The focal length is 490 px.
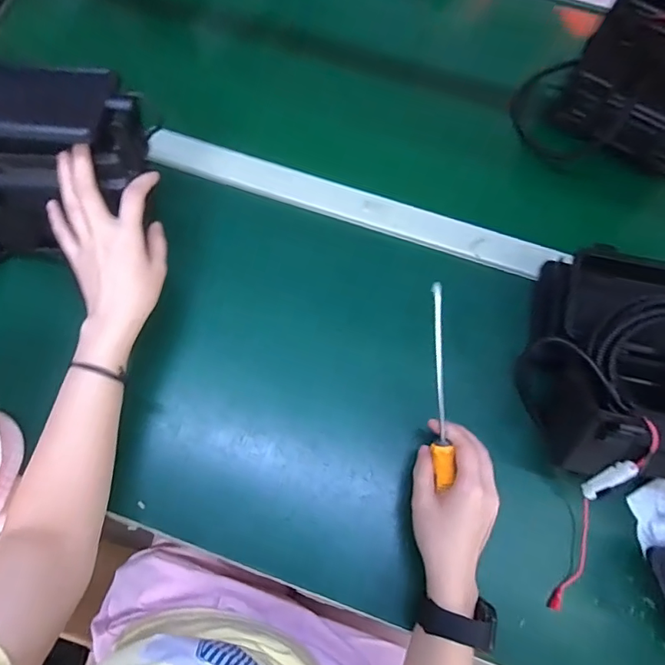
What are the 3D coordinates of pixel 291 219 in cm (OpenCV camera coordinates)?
(-5.2, -12.6, 58.6)

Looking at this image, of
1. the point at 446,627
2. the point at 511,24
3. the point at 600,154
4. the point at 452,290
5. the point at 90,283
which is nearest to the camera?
the point at 446,627

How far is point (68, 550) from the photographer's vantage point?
35.0 centimetres

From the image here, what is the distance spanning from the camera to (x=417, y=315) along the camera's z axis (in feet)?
1.832

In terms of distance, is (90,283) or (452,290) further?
(452,290)

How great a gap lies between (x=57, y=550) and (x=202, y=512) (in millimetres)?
148

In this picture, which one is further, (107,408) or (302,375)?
(302,375)

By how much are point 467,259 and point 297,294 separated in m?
0.189

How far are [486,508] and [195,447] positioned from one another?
283 millimetres

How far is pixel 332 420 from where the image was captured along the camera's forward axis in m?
0.530

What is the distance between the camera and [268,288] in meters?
0.584

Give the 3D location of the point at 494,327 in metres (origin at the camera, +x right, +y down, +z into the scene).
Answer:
(0.170, 0.000, 0.550)

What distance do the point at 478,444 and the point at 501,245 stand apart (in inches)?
10.16

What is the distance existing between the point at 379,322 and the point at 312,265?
0.104 m

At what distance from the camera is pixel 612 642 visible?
0.456 m

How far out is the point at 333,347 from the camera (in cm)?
57.3

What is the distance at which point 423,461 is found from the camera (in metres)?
0.466

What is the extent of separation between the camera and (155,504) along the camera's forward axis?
45.9 centimetres

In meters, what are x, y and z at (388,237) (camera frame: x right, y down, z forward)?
(0.059, -0.100, 0.573)

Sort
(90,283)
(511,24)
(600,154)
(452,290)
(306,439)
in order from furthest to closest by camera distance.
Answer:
(511,24), (600,154), (452,290), (306,439), (90,283)

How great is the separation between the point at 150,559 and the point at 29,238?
0.411 m

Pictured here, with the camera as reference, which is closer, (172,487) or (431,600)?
(431,600)

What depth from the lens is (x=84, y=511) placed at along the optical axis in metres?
0.382
